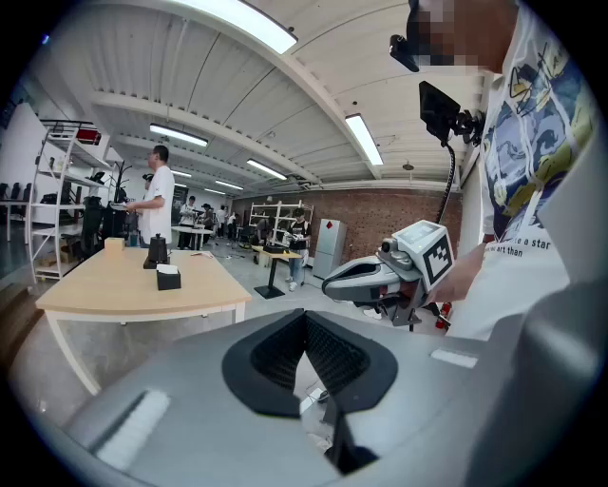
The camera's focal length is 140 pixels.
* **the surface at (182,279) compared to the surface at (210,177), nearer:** the surface at (182,279)
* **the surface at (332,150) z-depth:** 2.72 meters
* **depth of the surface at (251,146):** 2.64 meters
